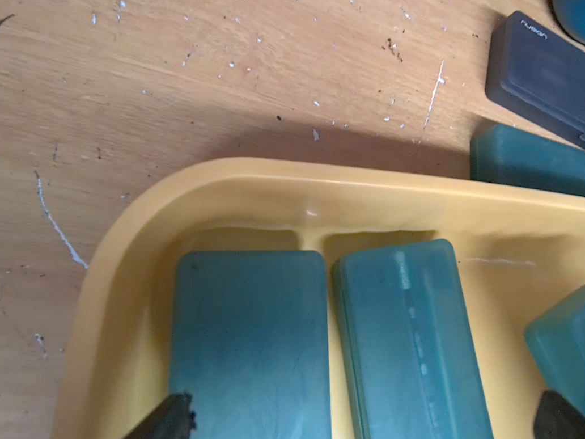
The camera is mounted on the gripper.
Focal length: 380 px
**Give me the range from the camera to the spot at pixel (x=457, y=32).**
289 millimetres

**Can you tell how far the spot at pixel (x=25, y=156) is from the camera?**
205 millimetres

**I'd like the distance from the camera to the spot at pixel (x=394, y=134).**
255 millimetres

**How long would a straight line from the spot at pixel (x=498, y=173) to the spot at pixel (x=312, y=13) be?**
164 millimetres

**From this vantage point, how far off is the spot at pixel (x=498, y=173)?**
238 millimetres

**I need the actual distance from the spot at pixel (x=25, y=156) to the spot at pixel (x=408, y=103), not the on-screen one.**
225 millimetres

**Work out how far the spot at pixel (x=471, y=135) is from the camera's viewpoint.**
271 millimetres

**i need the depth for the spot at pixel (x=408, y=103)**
263 millimetres

